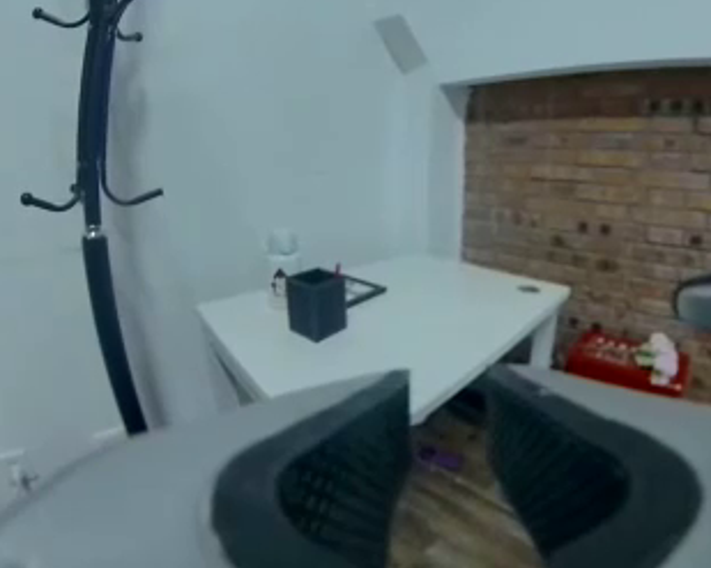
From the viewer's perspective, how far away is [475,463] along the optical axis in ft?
4.04

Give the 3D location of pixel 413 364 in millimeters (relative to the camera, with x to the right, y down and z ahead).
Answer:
(97, 143, 613)

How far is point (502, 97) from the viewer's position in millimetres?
1043

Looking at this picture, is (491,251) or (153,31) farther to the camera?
(491,251)

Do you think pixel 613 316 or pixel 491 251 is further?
pixel 491 251

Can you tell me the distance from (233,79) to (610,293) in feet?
4.25

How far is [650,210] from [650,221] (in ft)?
0.12

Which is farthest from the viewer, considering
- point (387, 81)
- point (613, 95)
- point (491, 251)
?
point (491, 251)

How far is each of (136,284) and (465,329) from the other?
0.78 m

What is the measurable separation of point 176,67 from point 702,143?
56.07 inches

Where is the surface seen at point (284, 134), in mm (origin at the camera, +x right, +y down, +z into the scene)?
(-221, -424, 955)

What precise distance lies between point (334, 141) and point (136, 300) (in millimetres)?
724

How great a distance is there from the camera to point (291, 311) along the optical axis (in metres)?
0.72

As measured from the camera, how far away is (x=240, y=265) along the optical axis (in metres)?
0.99

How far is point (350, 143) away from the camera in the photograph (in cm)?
110.2

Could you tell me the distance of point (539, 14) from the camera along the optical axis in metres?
0.72

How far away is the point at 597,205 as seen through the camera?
897 mm

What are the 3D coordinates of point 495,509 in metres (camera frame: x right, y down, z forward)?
(0.415, 0.763, 1.032)

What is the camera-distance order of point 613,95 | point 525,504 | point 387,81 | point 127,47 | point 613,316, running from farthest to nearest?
point 387,81 > point 613,316 > point 613,95 > point 127,47 > point 525,504

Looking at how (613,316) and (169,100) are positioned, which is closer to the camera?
(169,100)

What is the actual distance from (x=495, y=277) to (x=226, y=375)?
845mm

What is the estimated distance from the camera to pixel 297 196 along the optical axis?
1043 millimetres

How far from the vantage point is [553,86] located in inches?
34.93
